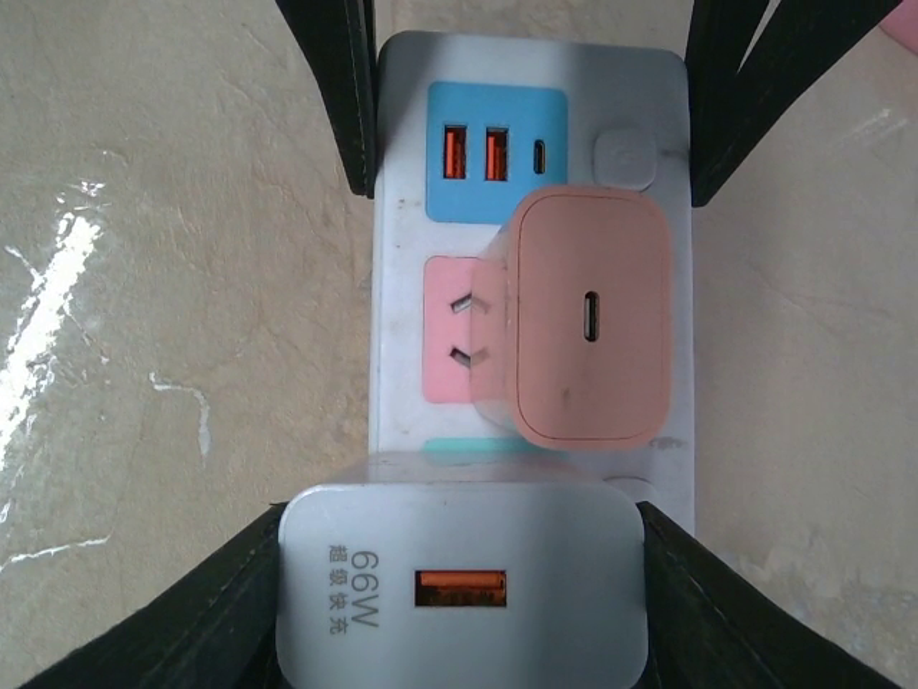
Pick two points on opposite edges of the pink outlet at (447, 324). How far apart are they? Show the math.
Real size: about 3.3 cm
Endpoints: (444, 403), (450, 258)
Size in the image = sqrt((450 - 444)^2 + (403 - 258)^2) = 145 px
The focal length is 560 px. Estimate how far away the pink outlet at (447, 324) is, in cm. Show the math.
Distance = focal length * real size / size in the image = 560 * 3.3 / 145 = 12.7 cm
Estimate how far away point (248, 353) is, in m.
0.177
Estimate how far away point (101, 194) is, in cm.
17.3
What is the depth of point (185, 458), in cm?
16.6
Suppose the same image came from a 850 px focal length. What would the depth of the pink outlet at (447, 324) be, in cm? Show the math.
Distance = focal length * real size / size in the image = 850 * 3.3 / 145 = 19.3 cm
